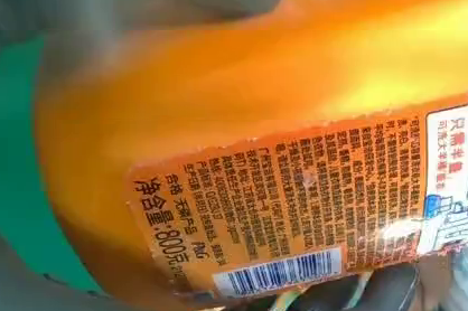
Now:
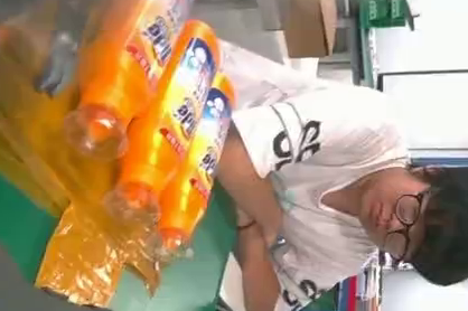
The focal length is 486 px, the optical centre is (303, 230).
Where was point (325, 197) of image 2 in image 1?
out of view
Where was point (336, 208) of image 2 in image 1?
out of view
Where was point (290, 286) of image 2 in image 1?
out of view
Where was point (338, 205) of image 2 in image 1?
out of view
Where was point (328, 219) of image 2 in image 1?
out of view
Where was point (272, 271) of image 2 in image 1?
out of view
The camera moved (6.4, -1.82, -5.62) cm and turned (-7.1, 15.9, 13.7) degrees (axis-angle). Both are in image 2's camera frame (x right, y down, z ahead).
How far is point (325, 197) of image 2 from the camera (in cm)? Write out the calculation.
In image 1: out of view, so can't triangulate
Estimated depth ≈ 93.5 cm
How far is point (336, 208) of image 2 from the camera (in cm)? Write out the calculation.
In image 1: out of view, so can't triangulate
Estimated depth ≈ 93.9 cm
